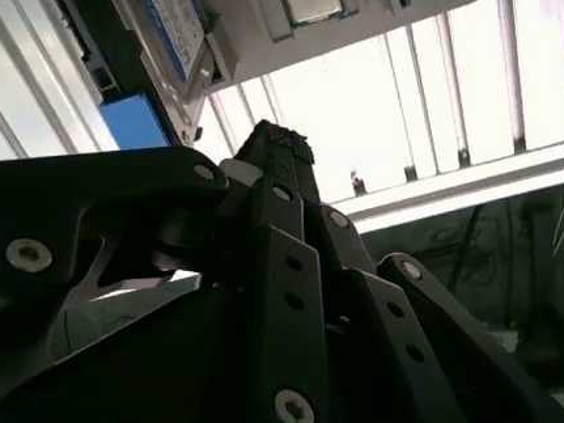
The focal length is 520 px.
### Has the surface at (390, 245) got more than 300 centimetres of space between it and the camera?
no

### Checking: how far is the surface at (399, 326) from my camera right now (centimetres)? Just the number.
9.2

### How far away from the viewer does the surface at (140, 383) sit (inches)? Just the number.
2.6

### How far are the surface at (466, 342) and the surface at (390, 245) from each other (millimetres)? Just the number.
1419

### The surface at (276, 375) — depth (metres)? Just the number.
0.069

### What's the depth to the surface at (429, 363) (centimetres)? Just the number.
8.7

